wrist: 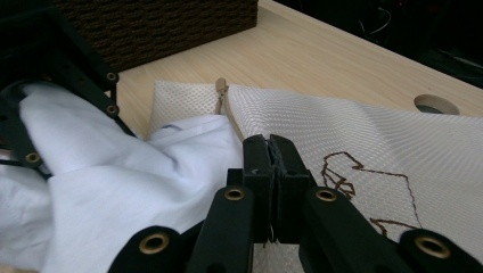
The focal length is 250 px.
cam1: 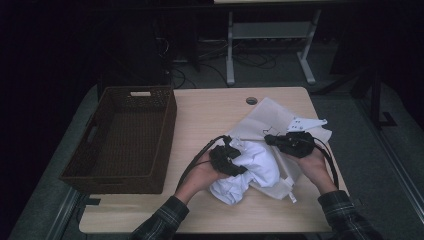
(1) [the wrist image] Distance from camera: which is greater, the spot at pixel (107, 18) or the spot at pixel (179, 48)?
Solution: spot at pixel (179, 48)
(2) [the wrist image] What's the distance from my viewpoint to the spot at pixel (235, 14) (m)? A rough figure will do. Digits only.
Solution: 0.42
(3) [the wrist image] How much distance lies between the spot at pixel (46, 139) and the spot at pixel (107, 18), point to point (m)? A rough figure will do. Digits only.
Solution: 0.27
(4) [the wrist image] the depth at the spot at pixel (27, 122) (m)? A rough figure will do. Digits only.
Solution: 0.13
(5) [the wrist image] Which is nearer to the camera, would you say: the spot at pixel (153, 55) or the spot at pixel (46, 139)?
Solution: spot at pixel (46, 139)
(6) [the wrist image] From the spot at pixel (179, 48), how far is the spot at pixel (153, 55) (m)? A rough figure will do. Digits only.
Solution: 0.04
